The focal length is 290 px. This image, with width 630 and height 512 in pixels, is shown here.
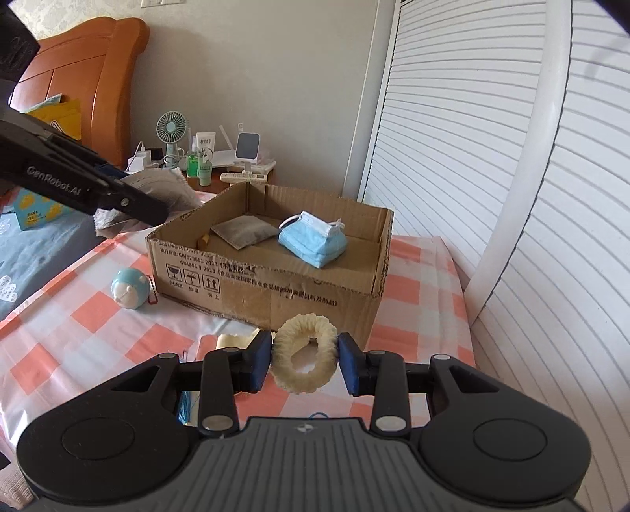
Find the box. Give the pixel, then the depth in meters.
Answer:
(268, 283), 0.266 meters

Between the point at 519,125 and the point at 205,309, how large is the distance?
0.511m

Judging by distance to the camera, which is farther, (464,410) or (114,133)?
(114,133)

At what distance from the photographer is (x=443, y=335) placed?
323 mm

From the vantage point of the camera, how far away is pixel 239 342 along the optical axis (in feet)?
0.899

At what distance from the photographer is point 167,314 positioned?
30.5 cm

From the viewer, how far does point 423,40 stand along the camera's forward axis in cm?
56.1

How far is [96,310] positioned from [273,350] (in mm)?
282

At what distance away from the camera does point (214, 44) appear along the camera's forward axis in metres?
0.751

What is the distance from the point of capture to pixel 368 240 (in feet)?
1.575

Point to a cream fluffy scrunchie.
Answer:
(304, 351)

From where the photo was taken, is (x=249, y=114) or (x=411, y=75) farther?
(x=249, y=114)

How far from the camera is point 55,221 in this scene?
56.9cm

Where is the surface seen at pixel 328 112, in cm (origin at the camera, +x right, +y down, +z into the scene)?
(8.3, -56.6, 94.6)

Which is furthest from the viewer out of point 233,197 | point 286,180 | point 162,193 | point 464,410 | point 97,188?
point 286,180

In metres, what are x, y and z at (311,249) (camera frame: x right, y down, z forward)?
(0.008, -0.027, 0.375)

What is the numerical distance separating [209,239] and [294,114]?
0.748m

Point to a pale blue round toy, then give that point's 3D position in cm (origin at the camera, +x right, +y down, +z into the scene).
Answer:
[130, 288], at (-19.0, 2.0, 27.7)

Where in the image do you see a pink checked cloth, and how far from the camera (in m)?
(99, 327), 0.268 m

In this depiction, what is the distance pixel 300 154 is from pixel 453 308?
850 millimetres

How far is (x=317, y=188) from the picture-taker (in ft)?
3.685

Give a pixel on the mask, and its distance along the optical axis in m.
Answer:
(312, 239), 0.381 m
